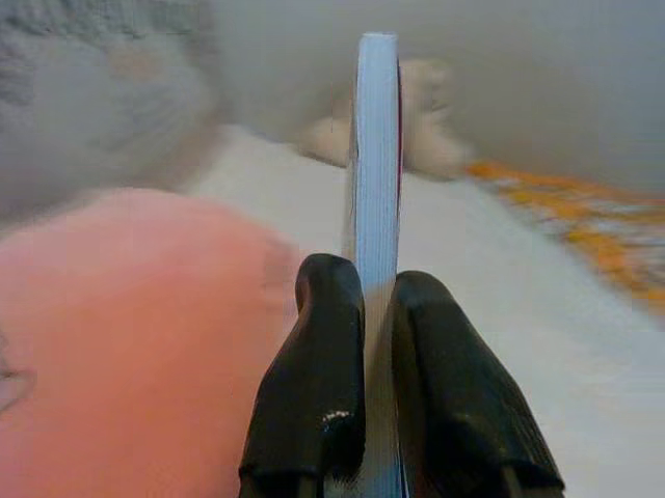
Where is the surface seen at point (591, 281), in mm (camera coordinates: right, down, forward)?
(470, 56, 774)

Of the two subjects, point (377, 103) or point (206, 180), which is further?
point (206, 180)

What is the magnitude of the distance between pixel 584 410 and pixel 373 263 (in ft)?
1.566

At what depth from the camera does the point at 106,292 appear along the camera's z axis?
0.890 ft

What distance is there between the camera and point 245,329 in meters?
0.300

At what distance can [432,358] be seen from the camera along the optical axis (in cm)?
6.7

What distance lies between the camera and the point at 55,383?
0.214 m

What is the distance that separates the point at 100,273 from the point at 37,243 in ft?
0.174

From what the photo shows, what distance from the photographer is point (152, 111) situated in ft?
2.341

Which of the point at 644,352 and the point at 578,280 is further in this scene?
the point at 578,280

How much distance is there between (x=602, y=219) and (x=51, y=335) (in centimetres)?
124.1

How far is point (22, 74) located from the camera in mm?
414

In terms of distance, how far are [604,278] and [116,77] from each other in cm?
88.5

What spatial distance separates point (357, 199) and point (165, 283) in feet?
0.762

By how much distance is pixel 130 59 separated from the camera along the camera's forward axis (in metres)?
0.639

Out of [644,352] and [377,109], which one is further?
[644,352]

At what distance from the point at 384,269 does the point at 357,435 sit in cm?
4.3

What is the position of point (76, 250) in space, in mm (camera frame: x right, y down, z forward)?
(-180, 0, 296)

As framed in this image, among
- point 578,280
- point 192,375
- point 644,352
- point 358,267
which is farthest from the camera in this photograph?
point 578,280

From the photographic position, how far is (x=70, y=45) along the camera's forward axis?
492 millimetres

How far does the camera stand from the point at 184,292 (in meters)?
0.298

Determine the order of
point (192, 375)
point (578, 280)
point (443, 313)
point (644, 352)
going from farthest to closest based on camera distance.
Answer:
1. point (578, 280)
2. point (644, 352)
3. point (192, 375)
4. point (443, 313)

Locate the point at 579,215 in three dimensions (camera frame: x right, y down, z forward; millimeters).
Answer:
(642, -94, 1112)
